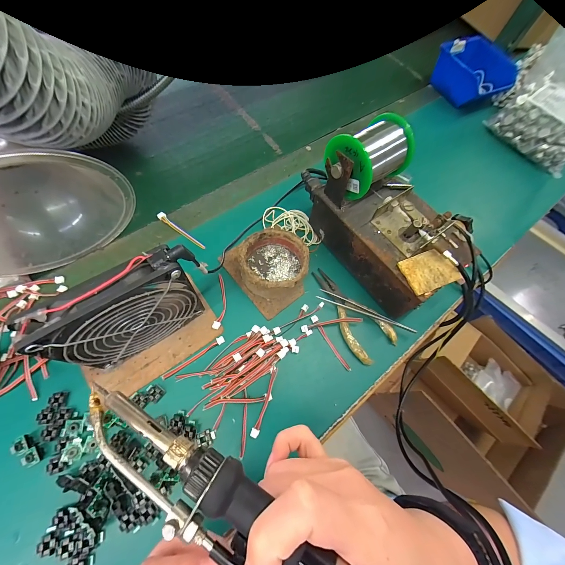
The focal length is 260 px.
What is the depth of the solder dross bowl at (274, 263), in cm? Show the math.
Edge pixels: (238, 260), (309, 260)
Real size parallel to the image plane ≈ 9.0 cm
Apparent size = 309 − 238 = 71 px
Depth = focal length × real size ÷ apparent size = 260 × 9.0 ÷ 71 = 33.0 cm
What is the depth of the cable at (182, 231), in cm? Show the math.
Edge pixels: (158, 213), (203, 249)
Real size parallel to the image plane ≈ 8.0 cm
Apparent size = √((203 − 158)² + (249 − 213)²) = 58 px
Depth = focal length × real size ÷ apparent size = 260 × 8.0 ÷ 58 = 35.9 cm
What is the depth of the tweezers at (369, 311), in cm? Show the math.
Edge pixels: (317, 295), (417, 332)
Real size parallel to the image plane ≈ 13.5 cm
Apparent size = √((417 − 317)² + (332 − 295)²) = 107 px
Depth = focal length × real size ÷ apparent size = 260 × 13.5 ÷ 107 = 32.8 cm
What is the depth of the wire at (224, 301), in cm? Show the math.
Edge pixels: (221, 275), (216, 329)
Real size parallel to the image plane ≈ 6.8 cm
Apparent size = √((221 − 216)² + (329 − 275)²) = 54 px
Depth = focal length × real size ÷ apparent size = 260 × 6.8 ÷ 54 = 32.7 cm
